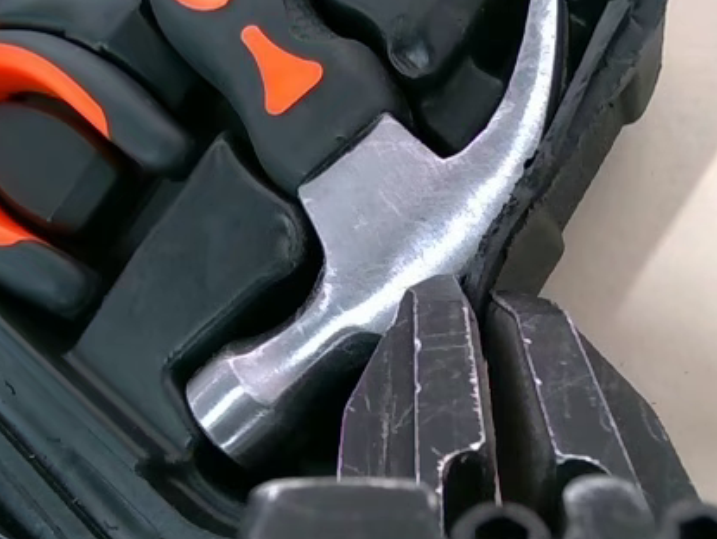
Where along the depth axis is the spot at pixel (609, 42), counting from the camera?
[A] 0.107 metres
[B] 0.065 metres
A
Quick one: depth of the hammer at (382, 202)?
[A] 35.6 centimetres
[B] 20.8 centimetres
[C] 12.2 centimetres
C
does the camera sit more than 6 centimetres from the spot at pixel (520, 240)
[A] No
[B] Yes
B
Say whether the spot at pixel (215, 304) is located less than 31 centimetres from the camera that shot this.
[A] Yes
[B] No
A
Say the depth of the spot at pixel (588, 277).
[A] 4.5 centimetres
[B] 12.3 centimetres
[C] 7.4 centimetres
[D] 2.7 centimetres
B
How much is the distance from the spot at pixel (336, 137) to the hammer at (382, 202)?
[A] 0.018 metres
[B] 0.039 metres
A
